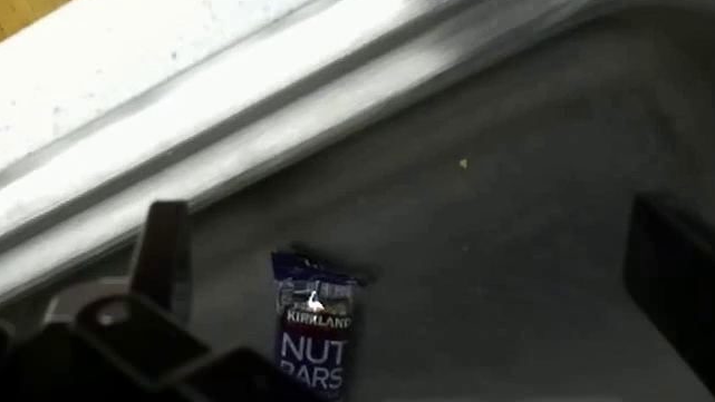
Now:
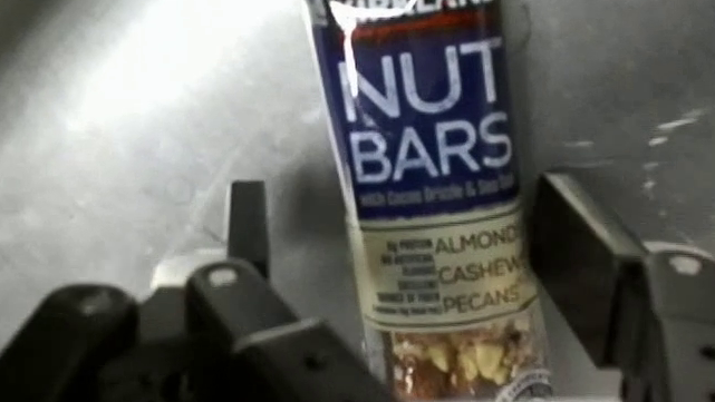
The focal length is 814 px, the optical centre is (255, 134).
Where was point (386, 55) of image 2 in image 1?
[302, 336]
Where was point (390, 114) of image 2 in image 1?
[298, 358]
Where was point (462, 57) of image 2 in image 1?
[330, 345]
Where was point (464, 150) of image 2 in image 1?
[323, 379]
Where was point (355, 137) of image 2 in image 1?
[283, 362]
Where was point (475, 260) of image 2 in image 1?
out of view
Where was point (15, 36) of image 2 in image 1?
hidden
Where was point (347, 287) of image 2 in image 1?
out of view
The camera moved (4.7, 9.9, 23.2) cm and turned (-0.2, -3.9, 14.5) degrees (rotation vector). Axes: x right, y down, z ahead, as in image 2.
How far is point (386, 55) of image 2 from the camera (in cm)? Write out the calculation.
In image 1: (302, 336)
Lens distortion: small
With the camera's turn undone = (302, 336) rotated by (0.2, 3.9, -14.5) degrees = (407, 309)
Disparity in y = 309 - 55 = 254 px
Pixels from centre = 309 - 134 = 175 px
Depth = (focal length * move down - pixels from centre * move ahead) / disparity = (814 * 9.9 - 175 * 23.2) / 254 = (8058.6 - 4060) / 254 = 3998.6 / 254 = 15.7 cm
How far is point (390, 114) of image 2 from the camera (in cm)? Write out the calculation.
In image 1: (298, 358)
Lens distortion: small
With the camera's turn undone = (298, 358) rotated by (0.2, 3.9, -14.5) degrees = (408, 332)
Disparity in y = 332 - 114 = 218 px
Pixels from centre = 332 - 134 = 198 px
Depth = (focal length * move down - pixels from centre * move ahead) / disparity = (814 * 9.9 - 198 * 23.2) / 218 = (8058.6 - 4593.6) / 218 = 3465 / 218 = 15.9 cm
